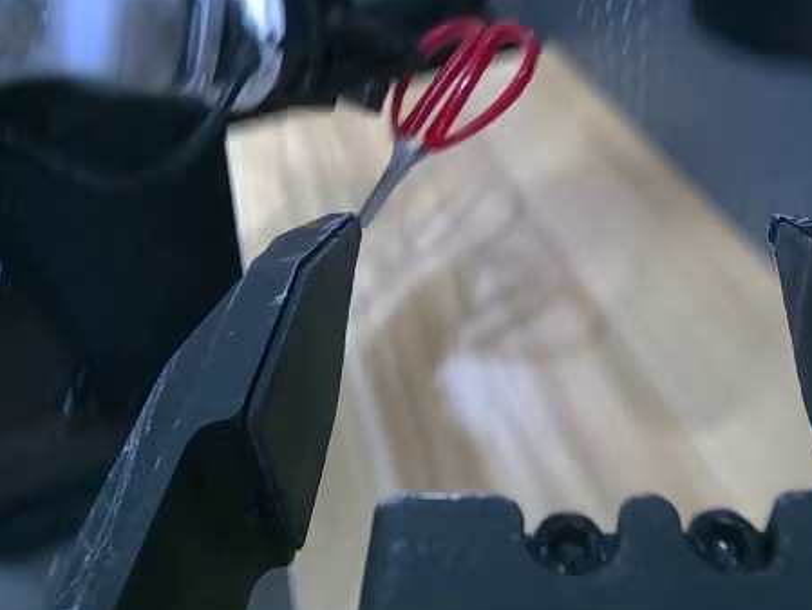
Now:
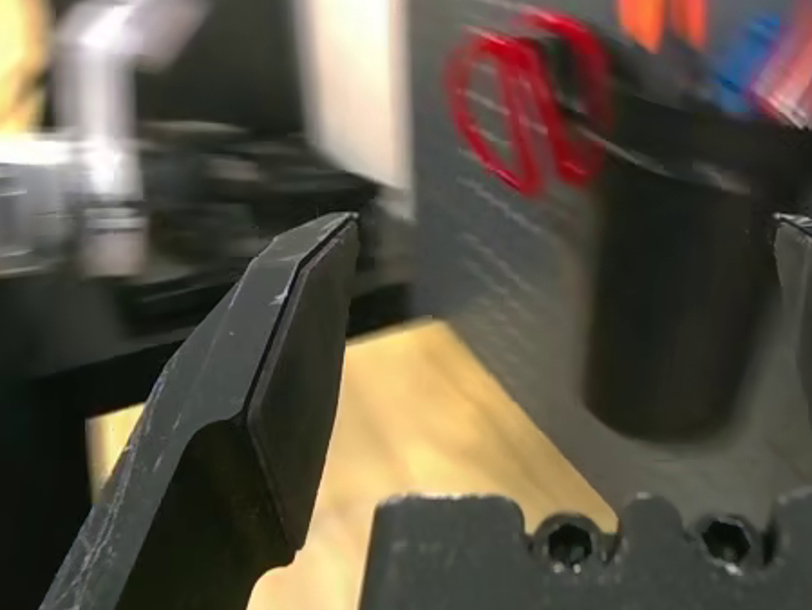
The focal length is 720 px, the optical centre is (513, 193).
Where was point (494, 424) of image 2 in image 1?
[606, 147]
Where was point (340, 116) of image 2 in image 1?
out of view
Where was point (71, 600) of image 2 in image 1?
on the gripper
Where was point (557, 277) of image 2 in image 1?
out of view
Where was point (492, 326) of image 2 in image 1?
[607, 47]
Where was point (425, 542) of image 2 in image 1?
on the gripper
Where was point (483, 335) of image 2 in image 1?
[597, 60]
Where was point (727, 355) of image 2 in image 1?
out of view
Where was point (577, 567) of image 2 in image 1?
on the gripper
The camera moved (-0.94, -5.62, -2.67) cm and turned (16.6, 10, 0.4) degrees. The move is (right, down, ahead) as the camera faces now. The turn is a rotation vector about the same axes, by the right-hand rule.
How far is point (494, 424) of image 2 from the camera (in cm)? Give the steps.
Match in image 1: (606, 147)
Lens distortion: small
With the camera's turn undone = (606, 147) rotated by (-16.6, -10, -0.4) degrees = (480, 358)
Disparity in y = 358 − 424 = -66 px
Pixels from centre = 358 − 193 = 165 px
Depth = (focal length × move down − pixels from centre × move ahead) / disparity = (720 × (-5.62) − 165 × (-2.67)) / (-66) = (-4046.4 − (-440.55)) / (-66) = -3605.85 / (-66) = 54.6 cm
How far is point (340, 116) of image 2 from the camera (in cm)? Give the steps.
Match in image 1: out of view, so can't triangulate
Estimated depth ≈ 128.1 cm
